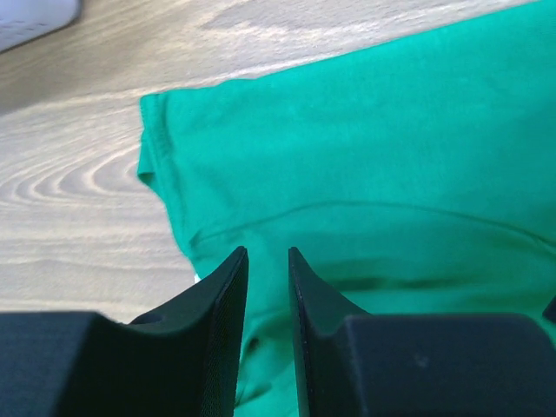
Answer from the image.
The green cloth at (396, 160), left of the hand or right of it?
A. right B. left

A

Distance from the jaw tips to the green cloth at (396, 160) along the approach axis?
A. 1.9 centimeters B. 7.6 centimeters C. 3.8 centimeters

C

